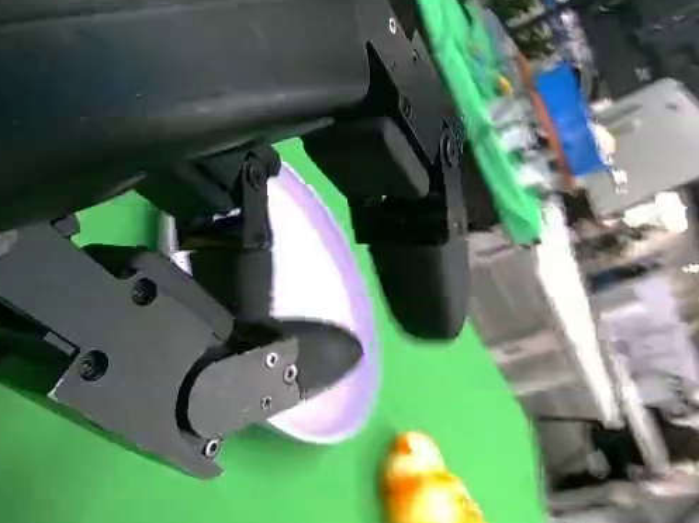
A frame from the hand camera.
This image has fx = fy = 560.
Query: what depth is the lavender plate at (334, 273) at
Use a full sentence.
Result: The lavender plate at (334, 273) lies at roughly 44.3 cm from the camera.
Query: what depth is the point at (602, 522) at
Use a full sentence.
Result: The point at (602, 522) lies at roughly 264.3 cm from the camera.
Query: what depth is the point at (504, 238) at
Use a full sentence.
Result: The point at (504, 238) lies at roughly 119.0 cm from the camera.
